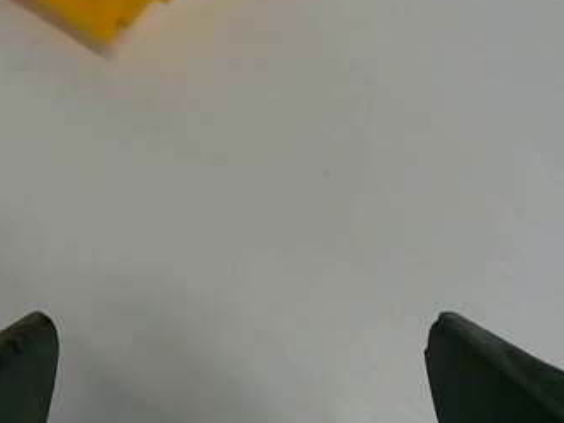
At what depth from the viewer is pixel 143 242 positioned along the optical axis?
1.091ft

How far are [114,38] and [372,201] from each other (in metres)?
0.172

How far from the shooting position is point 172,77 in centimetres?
36.9

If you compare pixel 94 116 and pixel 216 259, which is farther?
pixel 94 116

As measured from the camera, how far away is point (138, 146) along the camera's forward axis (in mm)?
352

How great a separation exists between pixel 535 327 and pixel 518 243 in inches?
1.69

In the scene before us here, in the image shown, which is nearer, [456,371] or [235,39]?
[456,371]

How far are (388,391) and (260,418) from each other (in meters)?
0.061

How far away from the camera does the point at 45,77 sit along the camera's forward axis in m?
0.364

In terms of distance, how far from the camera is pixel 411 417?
1.019 ft

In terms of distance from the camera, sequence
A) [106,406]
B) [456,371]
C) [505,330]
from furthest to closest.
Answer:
[505,330]
[106,406]
[456,371]

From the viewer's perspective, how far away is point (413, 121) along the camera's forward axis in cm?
36.8

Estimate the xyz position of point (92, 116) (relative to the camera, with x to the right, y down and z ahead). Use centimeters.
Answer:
(-10.2, -5.1, 35.7)

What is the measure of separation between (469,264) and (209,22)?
196 millimetres

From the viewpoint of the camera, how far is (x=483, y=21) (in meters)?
0.395

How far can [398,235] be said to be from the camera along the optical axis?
343 mm

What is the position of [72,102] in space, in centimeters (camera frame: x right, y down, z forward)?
(-11.4, -5.9, 35.9)

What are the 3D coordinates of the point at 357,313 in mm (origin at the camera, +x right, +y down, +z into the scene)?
(36, 50, 327)

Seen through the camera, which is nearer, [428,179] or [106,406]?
[106,406]

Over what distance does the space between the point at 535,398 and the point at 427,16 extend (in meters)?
0.334

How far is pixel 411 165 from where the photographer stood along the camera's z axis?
0.358 metres

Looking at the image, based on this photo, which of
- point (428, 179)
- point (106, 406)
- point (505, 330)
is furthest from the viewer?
point (428, 179)

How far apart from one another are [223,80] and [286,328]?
0.142 metres
